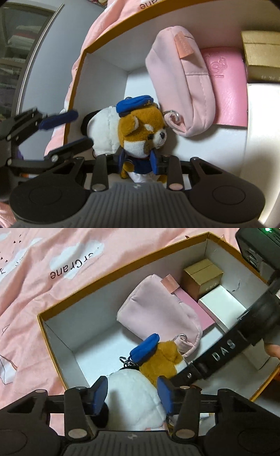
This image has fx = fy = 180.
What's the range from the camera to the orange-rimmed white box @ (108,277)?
around 0.219 metres
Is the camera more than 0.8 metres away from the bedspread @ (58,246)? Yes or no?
no
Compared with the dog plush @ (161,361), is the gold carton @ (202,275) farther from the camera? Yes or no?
yes
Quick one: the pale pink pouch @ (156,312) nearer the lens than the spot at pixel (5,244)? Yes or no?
yes
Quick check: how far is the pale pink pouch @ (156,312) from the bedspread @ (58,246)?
around 0.305 metres
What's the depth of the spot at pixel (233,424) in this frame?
around 0.062 metres
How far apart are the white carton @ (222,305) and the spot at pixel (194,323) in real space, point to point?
around 0.087 metres
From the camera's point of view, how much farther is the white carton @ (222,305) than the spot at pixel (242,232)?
around 0.185 metres
